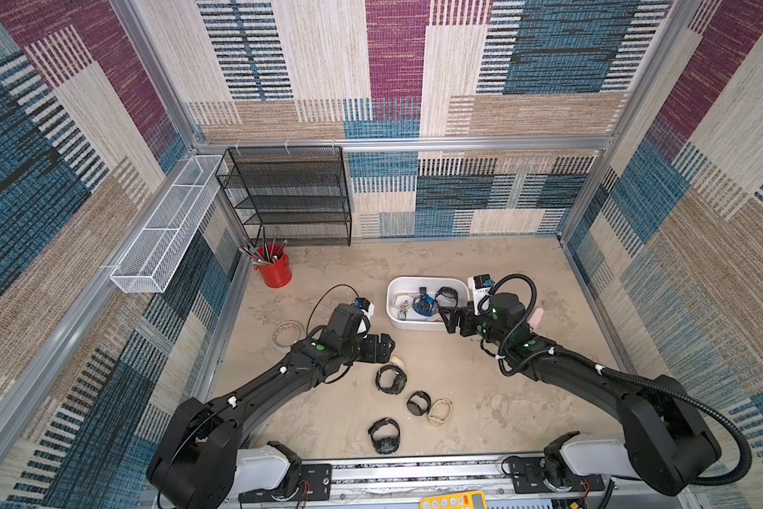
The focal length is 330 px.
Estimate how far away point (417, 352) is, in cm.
96.3
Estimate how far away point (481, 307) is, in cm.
77.0
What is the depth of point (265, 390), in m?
0.503
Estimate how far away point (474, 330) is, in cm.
78.2
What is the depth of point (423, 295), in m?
1.030
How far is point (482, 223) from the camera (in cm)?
123.5
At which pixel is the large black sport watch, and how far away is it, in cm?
(399, 383), 85.6 cm
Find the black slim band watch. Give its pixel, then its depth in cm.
(419, 403), 86.4 cm
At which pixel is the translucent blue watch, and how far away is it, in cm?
(426, 305), 103.7 cm
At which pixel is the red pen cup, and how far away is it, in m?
(275, 268), 1.061 m
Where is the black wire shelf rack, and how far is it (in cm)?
(312, 203), 115.1 cm
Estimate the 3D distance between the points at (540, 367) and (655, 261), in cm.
50.1
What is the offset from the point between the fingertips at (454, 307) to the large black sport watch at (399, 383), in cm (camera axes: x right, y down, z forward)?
-14.6, 19.5, -2.5
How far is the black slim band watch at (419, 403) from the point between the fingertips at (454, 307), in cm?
26.5
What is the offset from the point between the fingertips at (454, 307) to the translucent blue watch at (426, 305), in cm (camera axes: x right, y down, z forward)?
-5.7, 1.2, 15.6
